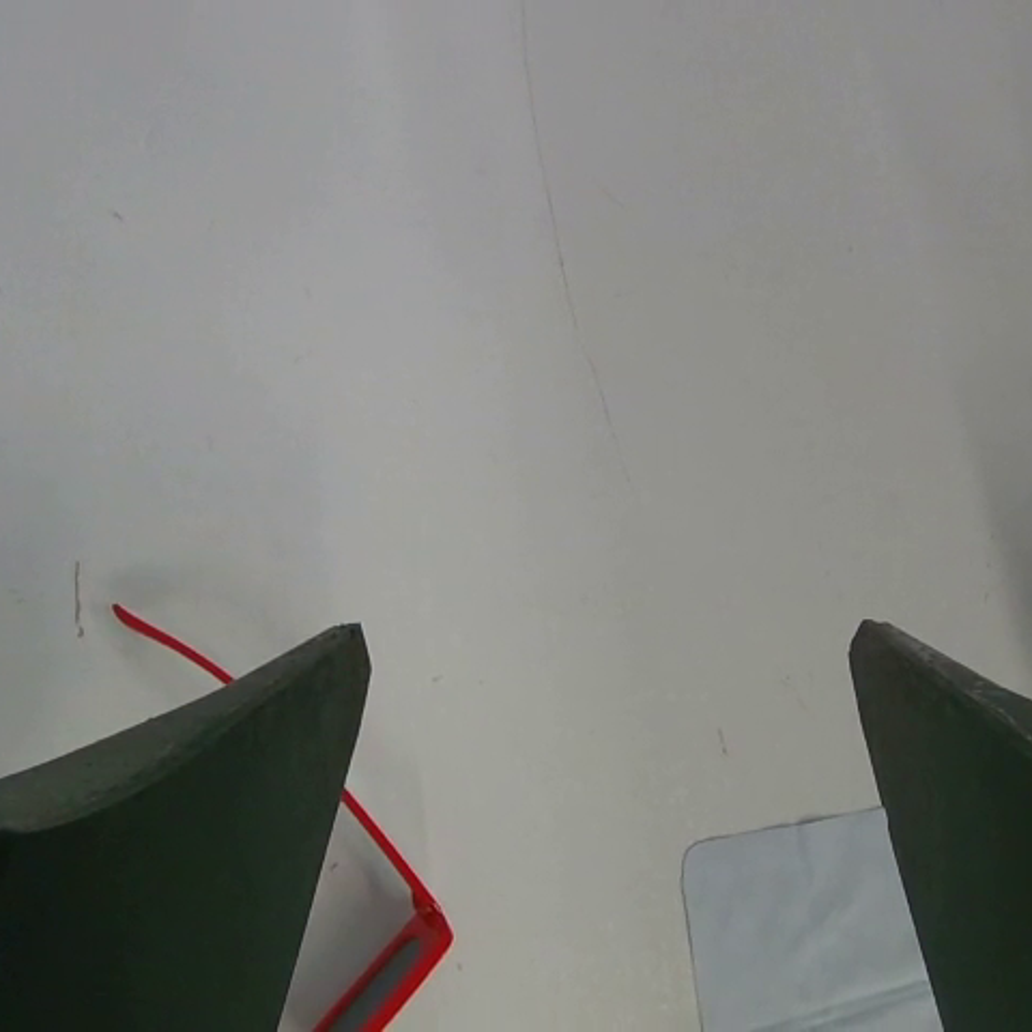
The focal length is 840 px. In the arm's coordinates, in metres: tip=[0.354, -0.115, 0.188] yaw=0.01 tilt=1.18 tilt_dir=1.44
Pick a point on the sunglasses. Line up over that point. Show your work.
Sunglasses: pixel (396, 972)
Where the gripper would land: (462, 695)
Offset right in the picture: about -0.020 m
Offset up in the picture: about -0.087 m
Picture right, in the arm's axes = (cos(yaw), sin(yaw)) = (cos(0.01), sin(0.01)) = (1.000, 0.010)
Picture up, in the arm's axes = (-sin(yaw), cos(yaw)) = (-0.010, 1.000)
Move = offset right * picture right + offset up * picture up = -0.020 * (1.000, 0.010) + (-0.087) * (-0.010, 1.000) = (-0.019, -0.087) m
Goal = tip + move = (0.354, -0.115) + (-0.019, -0.087) = (0.335, -0.202) m
Length of the move = sqrt((-0.019)^2 + (-0.087)^2) = 0.089 m
Lined up already (within 0.02 m)? 0.089 >= 0.02, so no
